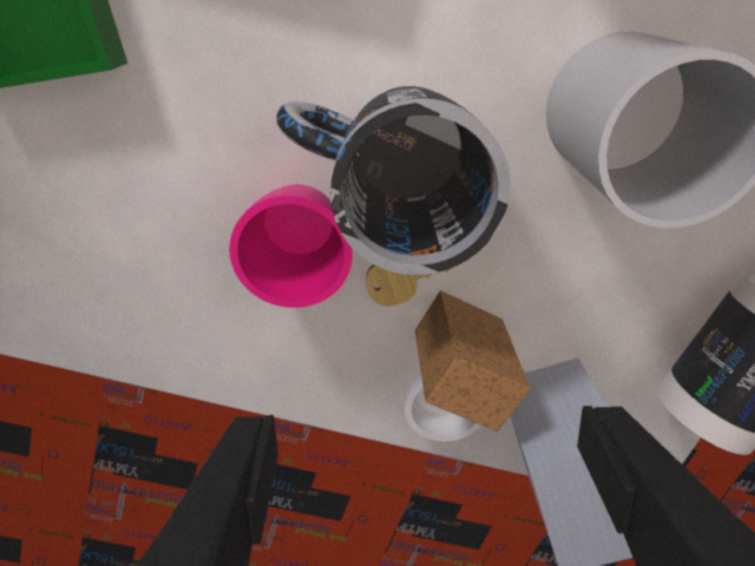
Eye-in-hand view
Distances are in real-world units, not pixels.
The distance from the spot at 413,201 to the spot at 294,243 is 67 mm.
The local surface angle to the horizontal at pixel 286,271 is 78 deg.
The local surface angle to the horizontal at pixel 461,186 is 84 deg.
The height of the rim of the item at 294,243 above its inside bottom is 39 mm.
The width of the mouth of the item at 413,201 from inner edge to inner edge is 62 mm.
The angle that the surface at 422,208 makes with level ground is 84 deg.
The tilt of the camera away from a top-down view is 27 deg.
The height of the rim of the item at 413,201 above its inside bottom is 68 mm.
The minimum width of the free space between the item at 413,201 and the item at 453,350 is 47 mm.
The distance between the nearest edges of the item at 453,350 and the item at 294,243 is 58 mm.
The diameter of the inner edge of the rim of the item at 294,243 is 50 mm.
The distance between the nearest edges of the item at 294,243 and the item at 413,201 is 6 mm.
